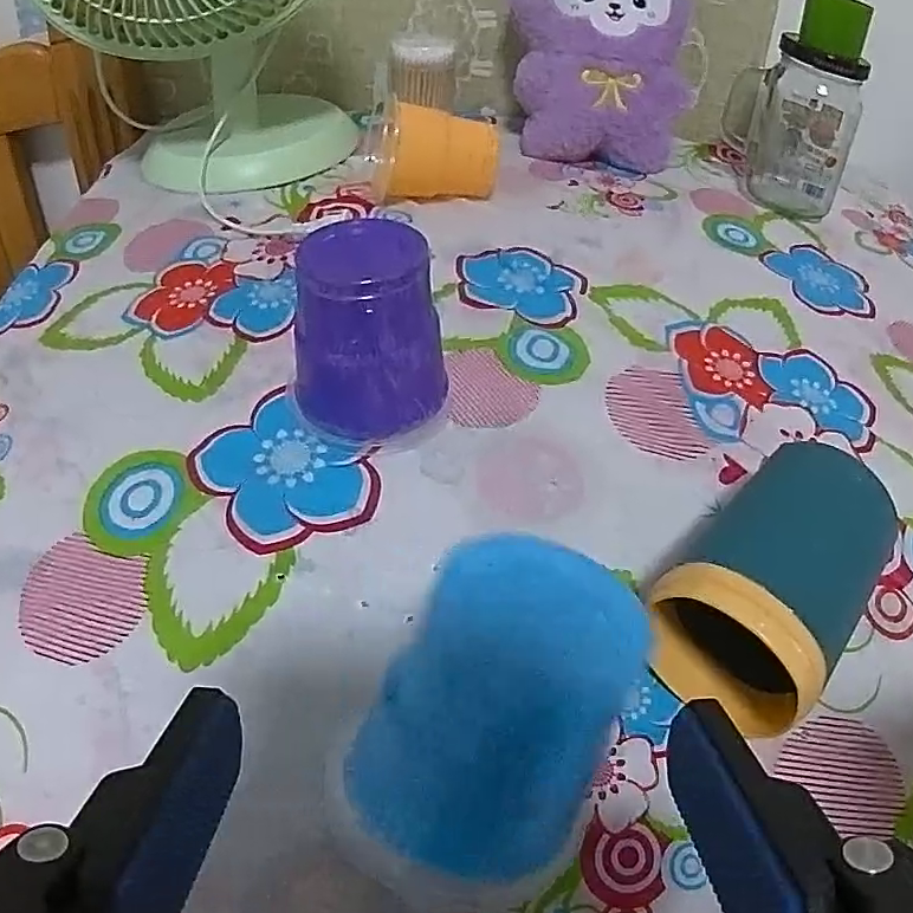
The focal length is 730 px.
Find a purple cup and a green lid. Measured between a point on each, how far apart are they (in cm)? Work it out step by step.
Purple cup: pixel (371, 375), depth ≈ 28.5 cm
Green lid: pixel (831, 18), depth ≈ 38.1 cm
Gap across the image ≈ 42.9 cm
Depth gap = 38.1 - 28.5 = 9.6 cm
Total distance = sqrt(gap across the image^2 + depth gap^2) = sqrt(42.9^2 + 9.6^2) = 44.0 cm
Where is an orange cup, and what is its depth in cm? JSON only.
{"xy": [425, 156], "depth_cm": 42.5}
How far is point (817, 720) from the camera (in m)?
0.237
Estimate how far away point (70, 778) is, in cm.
21.2
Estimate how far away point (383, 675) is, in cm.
24.6
